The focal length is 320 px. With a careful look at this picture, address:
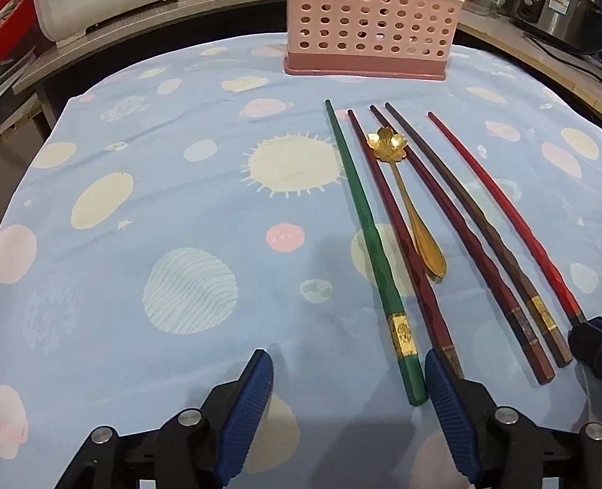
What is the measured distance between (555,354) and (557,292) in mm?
40

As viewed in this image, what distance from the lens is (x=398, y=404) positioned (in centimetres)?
10.9

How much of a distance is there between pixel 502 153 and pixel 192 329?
0.25m

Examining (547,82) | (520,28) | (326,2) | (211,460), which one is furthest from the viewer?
(520,28)

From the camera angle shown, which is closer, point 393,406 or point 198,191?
point 393,406

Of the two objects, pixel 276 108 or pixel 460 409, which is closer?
pixel 460 409

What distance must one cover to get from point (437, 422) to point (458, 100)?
29.4cm

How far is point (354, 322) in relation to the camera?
0.13 meters

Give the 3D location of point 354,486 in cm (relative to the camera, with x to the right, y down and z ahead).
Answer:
(1.6, 8.6, 9.1)

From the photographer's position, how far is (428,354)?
0.359ft

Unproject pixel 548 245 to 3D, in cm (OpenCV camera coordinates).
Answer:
(15.0, -0.2, 15.6)

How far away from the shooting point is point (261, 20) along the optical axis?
0.55 metres

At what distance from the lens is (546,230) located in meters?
0.16

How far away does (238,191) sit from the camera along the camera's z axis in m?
0.19

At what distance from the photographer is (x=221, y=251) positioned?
15.9 cm

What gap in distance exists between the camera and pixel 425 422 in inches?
4.08

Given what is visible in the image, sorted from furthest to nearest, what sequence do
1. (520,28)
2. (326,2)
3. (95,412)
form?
(520,28) > (326,2) > (95,412)

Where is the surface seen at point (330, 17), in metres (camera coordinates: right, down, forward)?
(0.020, -0.223, 0.259)

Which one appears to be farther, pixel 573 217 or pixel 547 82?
pixel 547 82

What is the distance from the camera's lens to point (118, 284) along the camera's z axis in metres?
0.15

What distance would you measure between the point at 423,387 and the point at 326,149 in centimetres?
15.9

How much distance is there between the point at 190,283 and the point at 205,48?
1.305 ft

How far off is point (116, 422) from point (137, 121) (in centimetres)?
25.0
